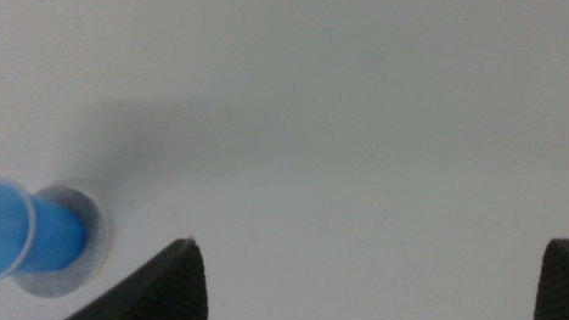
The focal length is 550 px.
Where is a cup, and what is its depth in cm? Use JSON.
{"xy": [18, 234], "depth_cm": 39.6}
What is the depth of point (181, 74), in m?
0.485
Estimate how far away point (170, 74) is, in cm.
48.7
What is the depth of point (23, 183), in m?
0.484
